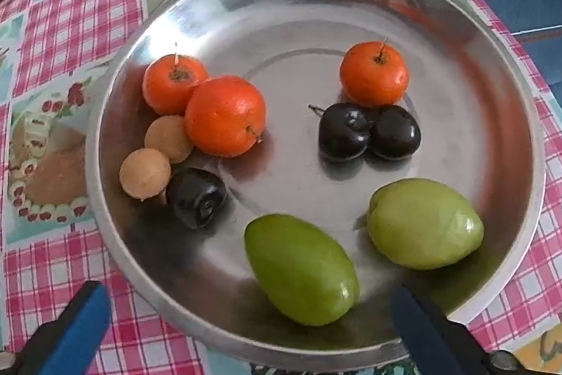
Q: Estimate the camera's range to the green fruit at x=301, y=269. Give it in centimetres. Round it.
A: ~13 cm
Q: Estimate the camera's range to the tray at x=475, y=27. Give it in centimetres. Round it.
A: ~16 cm
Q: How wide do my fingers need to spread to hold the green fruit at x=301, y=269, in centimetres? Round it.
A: ~4 cm
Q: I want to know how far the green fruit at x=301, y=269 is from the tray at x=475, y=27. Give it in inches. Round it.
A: ~7 in
